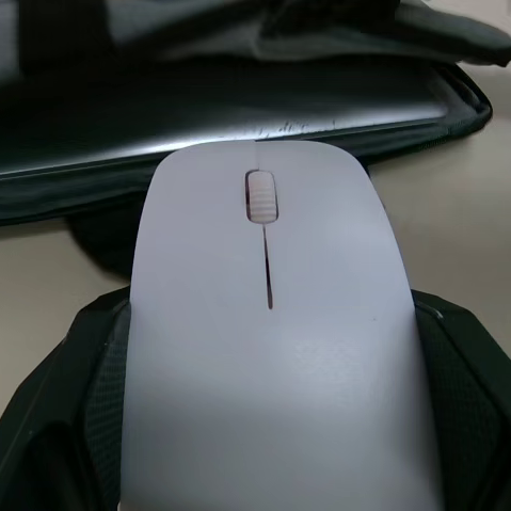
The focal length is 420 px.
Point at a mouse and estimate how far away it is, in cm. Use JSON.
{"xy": [277, 394], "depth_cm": 7.4}
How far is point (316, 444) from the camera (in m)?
0.071
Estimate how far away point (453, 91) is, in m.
0.271
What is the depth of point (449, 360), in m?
0.070
